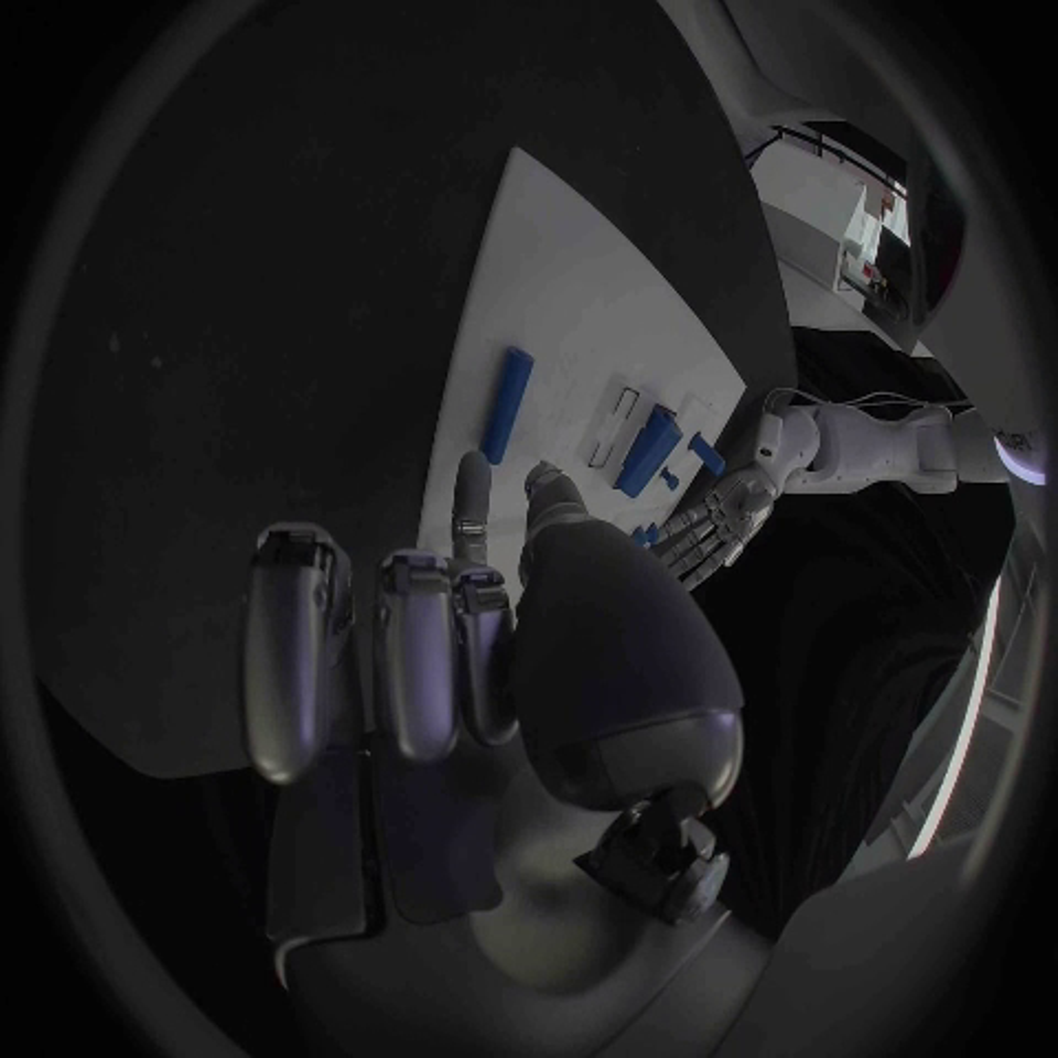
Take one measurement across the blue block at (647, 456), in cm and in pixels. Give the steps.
Physical span ≈ 6.7 cm
Opposite edges: (626, 495), (672, 414)
Span in pixels = √((672 - 626)² + (495 - 414)²) = 93 px
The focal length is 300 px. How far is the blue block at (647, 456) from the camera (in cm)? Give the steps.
Distance = focal length × physical span / span in pixels = 300 × 6.7 / 93 = 21.6 cm
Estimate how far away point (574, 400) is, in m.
0.188
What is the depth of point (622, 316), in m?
0.168
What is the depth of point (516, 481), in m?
0.204
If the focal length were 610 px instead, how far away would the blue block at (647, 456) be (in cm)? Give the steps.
Distance = focal length × physical span / span in pixels = 610 × 6.7 / 93 = 43.9 cm
